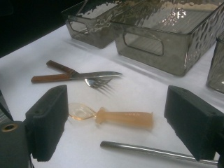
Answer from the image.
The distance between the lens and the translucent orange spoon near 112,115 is 0.216 metres.
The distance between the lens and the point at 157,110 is 0.218 metres.
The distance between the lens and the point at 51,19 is 1.108 metres.
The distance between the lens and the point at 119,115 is 0.213 metres.
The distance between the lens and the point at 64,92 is 0.090 metres.
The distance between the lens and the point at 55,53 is 0.410 metres.
